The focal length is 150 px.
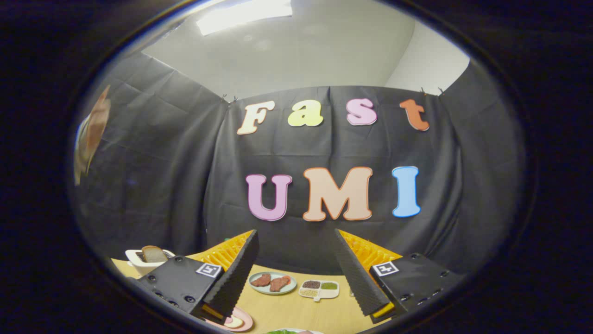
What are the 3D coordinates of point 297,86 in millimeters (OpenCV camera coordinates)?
(-63, -1791, 2316)

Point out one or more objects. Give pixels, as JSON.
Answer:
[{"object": "table", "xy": [296, 316]}, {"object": "toaster", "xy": [138, 264]}]

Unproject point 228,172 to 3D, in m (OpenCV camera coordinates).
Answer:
(-0.502, -0.005, 0.969)

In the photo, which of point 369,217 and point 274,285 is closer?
point 274,285

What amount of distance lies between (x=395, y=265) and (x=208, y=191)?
1.116 m

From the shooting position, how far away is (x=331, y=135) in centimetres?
89.2

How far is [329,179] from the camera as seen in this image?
81.4cm

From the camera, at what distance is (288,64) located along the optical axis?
183.0 centimetres

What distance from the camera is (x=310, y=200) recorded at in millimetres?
802

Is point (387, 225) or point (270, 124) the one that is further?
point (270, 124)

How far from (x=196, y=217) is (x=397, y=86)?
10.169ft

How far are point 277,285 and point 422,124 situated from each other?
4.408ft

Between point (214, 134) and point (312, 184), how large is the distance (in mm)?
878

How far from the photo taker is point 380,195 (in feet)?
2.377

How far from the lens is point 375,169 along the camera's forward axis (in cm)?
77.2

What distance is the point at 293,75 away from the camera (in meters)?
2.076

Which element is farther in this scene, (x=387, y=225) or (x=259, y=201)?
(x=259, y=201)

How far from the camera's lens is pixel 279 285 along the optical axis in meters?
0.454
